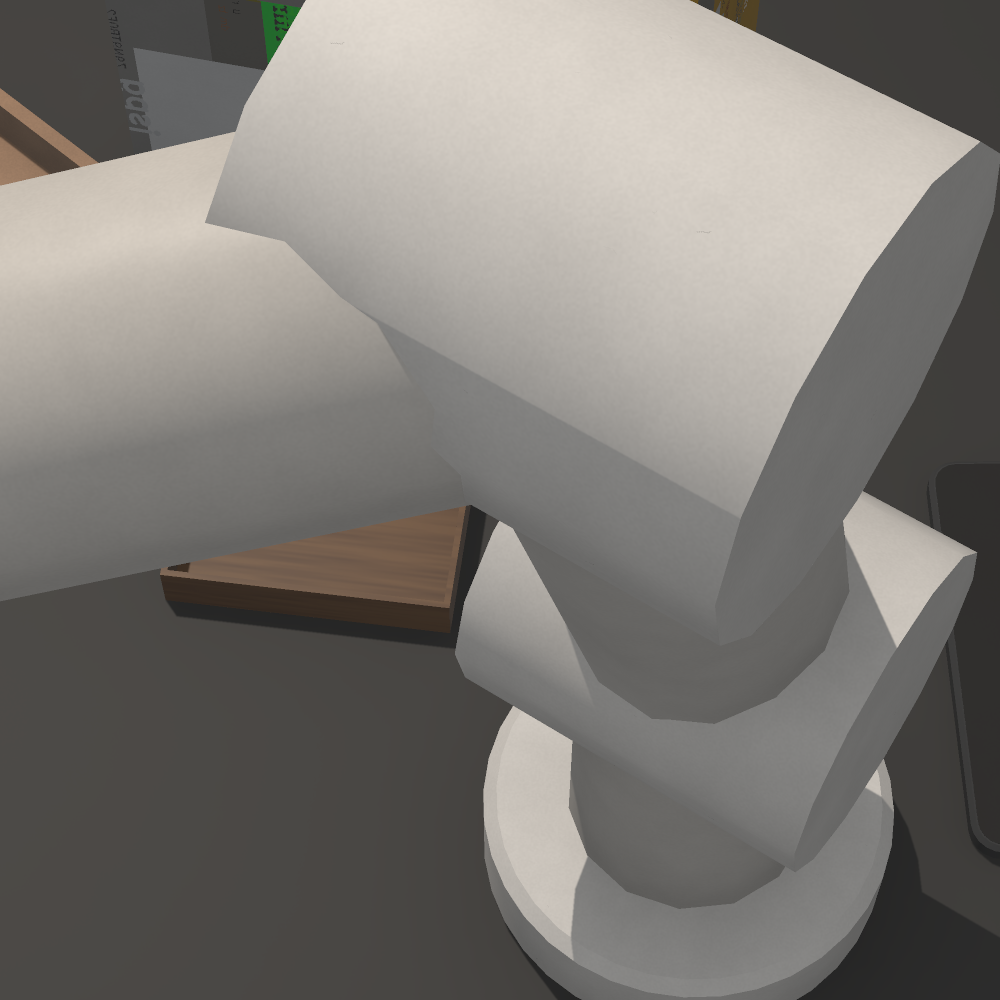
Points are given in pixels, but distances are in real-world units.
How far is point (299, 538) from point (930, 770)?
41.6cm

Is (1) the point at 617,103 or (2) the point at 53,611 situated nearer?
(1) the point at 617,103

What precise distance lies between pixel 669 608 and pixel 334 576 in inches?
17.11

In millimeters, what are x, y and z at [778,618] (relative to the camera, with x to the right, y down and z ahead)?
(62, 26, 569)

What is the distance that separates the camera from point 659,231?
0.397 meters

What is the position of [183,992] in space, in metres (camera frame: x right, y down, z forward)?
(-0.096, 0.150, 0.783)

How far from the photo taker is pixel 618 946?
75.4 centimetres

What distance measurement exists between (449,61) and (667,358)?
2.39 inches

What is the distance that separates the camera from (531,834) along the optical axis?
772 mm

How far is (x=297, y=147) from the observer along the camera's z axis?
41.4 centimetres

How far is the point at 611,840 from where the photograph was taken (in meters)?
0.744

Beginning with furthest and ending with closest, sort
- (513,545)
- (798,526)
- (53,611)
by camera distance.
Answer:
(53,611)
(513,545)
(798,526)

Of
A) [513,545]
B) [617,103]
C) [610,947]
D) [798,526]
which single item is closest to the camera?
[617,103]

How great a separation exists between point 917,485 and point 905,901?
0.501 ft

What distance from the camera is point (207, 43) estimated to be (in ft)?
2.767

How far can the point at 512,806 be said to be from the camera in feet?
2.550

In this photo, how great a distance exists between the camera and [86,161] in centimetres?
92.1

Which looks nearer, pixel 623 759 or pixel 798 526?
pixel 798 526

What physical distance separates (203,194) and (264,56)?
0.426 metres

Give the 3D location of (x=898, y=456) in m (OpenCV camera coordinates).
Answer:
(0.137, -0.015, 0.883)

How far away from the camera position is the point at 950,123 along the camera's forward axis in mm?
960

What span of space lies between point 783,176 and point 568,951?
0.403m

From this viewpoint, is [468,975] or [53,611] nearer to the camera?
[468,975]
